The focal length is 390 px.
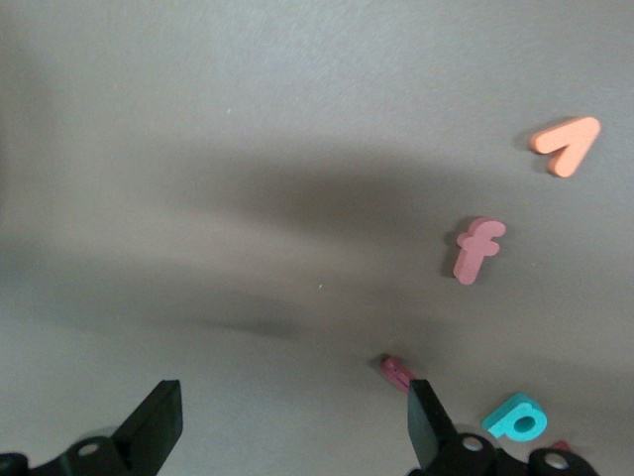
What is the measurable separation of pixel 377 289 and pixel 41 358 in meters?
0.191

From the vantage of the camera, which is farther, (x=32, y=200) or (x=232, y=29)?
(x=32, y=200)

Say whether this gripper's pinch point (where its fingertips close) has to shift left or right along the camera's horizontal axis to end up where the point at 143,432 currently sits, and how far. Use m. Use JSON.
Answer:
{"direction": "left", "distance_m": 0.044}

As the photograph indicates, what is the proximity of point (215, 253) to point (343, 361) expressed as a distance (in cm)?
8.9

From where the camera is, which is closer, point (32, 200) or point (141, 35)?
point (141, 35)

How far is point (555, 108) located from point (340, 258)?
0.374ft

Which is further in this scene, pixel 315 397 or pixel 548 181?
pixel 315 397

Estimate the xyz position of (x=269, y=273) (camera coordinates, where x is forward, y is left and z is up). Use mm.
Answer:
(191, 25, -15)

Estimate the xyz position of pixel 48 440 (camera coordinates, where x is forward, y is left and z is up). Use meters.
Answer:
(0.233, 0.166, -0.121)

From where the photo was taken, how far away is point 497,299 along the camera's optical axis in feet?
0.630

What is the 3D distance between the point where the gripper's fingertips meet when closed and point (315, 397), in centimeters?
5.7

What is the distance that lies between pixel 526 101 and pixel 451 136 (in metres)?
0.034

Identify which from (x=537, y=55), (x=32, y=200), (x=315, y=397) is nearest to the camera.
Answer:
(x=537, y=55)

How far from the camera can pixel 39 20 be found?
0.517ft

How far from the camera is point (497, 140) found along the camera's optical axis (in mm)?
167

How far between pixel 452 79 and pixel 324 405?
17.8 centimetres

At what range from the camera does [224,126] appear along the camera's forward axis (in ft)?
0.555

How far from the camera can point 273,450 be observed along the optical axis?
22.9 centimetres

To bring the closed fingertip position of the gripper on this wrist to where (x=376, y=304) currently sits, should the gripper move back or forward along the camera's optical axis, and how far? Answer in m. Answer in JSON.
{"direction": "forward", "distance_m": 0.031}

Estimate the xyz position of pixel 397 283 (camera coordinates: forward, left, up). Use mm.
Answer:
(191, -39, -20)

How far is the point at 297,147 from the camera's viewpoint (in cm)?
17.1

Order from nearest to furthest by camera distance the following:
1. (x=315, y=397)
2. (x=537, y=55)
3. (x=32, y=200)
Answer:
1. (x=537, y=55)
2. (x=32, y=200)
3. (x=315, y=397)

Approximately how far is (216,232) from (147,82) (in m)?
0.072

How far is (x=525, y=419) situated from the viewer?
0.213m

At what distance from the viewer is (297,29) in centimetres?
15.6

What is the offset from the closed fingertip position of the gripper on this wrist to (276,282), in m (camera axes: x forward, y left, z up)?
(0.028, 0.011, 0.042)

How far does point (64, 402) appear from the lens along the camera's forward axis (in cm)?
22.3
